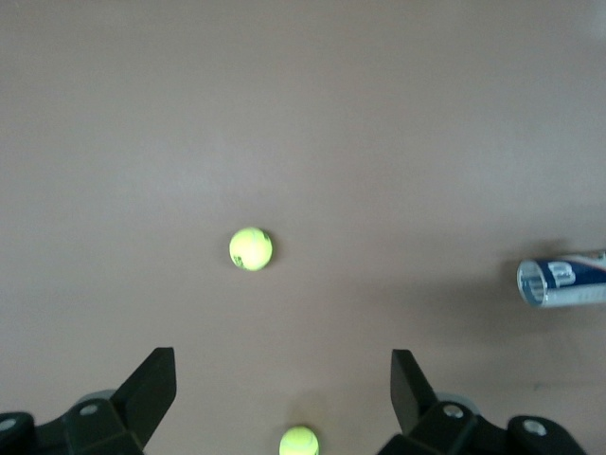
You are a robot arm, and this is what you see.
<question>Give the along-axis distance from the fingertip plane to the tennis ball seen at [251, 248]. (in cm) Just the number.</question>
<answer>41.6</answer>
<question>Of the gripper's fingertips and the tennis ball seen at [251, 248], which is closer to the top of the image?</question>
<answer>the tennis ball seen at [251, 248]</answer>
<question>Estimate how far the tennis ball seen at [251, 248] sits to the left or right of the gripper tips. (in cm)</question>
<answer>7.6 left</answer>
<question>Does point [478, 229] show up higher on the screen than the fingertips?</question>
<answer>yes</answer>
